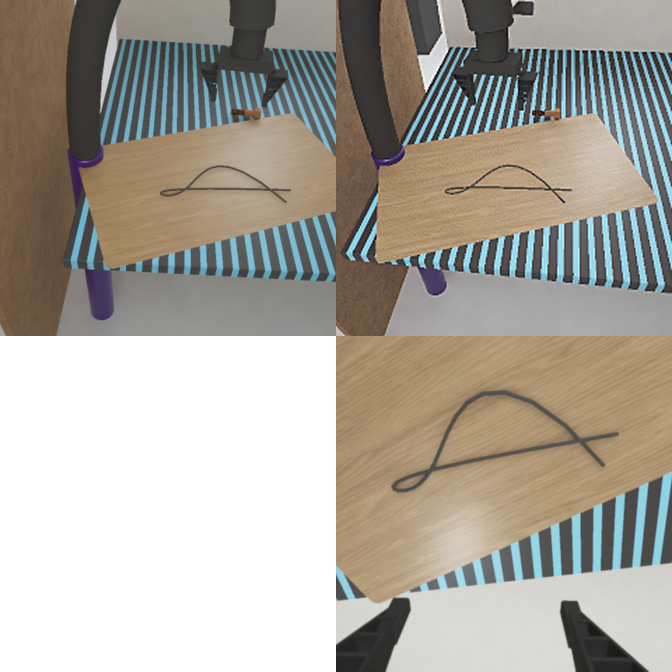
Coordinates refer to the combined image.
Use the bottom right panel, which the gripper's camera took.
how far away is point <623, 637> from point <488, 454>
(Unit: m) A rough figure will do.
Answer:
~1.72 m
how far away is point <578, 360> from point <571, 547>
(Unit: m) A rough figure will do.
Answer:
~0.27 m
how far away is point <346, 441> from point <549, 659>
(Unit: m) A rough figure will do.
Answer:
~1.80 m
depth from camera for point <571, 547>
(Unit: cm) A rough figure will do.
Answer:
Close to 47 cm.
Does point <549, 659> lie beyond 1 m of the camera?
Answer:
yes
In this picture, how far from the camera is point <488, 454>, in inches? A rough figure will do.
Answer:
Roughly 16 in from the viewpoint.
